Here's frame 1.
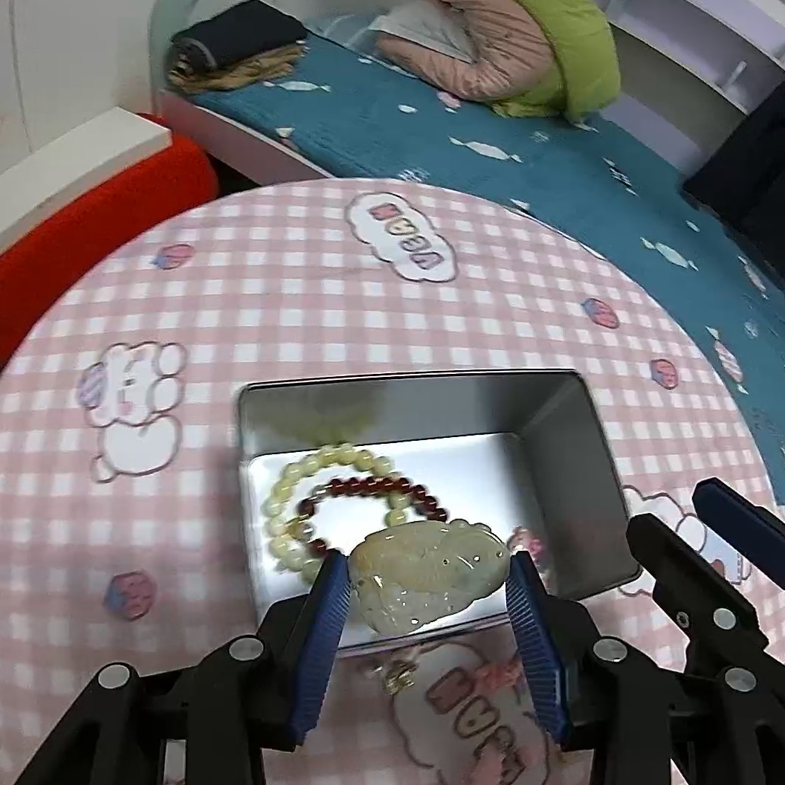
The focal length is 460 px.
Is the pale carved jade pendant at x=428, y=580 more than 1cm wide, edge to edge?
yes
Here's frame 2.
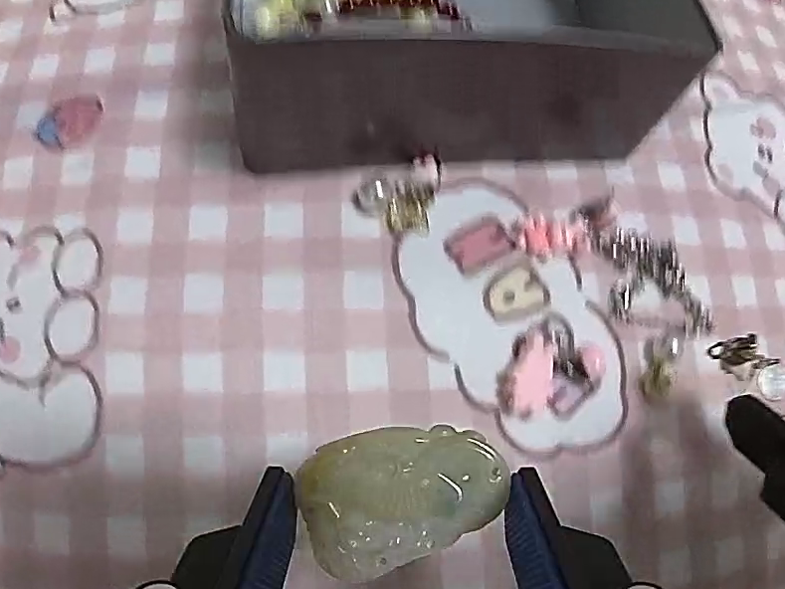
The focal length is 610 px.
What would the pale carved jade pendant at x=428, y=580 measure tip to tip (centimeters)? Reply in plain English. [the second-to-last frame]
It's 4.0cm long.
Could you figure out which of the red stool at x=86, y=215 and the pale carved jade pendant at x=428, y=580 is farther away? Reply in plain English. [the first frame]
The more distant is the red stool.
